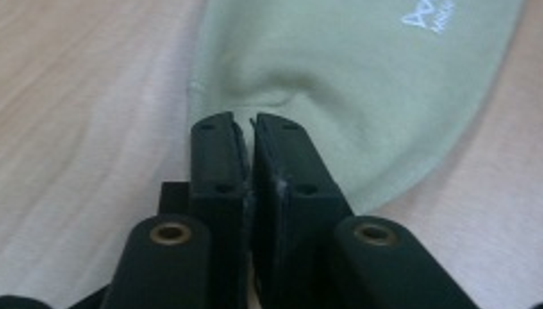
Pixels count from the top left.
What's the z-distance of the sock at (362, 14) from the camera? ~11.9 cm
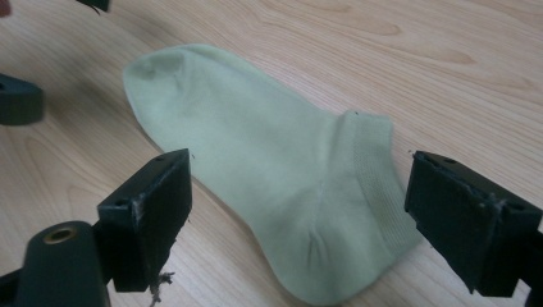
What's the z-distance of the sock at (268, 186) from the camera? ~15.4 cm
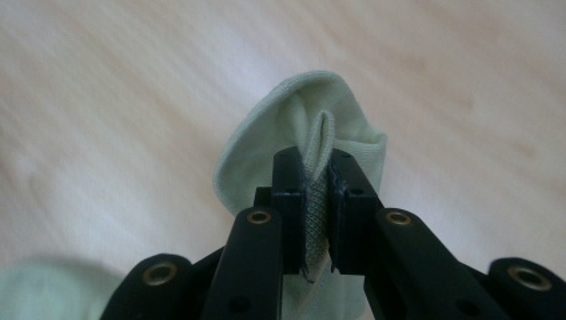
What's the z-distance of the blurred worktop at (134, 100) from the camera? ~17.6 cm
